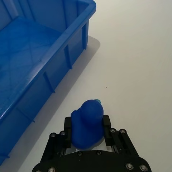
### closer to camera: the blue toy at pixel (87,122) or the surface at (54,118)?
The blue toy at pixel (87,122) is the nearer one.

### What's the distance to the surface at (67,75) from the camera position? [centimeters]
Somewhere near 21.9 centimeters.

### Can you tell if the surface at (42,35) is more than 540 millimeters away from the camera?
nope

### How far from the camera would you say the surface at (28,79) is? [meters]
Around 0.131 meters.

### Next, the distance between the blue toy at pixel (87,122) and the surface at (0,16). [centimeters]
Roughly 24.7 centimeters in a straight line.

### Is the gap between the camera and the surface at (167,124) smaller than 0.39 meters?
yep

